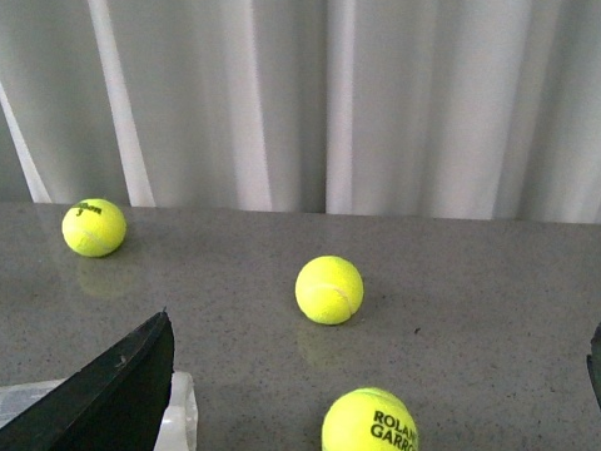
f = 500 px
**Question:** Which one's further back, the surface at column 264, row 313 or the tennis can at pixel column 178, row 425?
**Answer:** the surface at column 264, row 313

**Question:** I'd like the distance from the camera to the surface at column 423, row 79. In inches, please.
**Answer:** 24.6 in

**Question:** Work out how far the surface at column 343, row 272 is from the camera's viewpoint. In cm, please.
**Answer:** 48.7 cm

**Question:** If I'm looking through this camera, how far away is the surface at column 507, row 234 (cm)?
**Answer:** 65.6 cm

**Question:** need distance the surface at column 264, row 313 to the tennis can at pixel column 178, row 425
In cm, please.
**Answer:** 20.4 cm

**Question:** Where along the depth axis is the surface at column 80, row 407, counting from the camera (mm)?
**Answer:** 74 mm

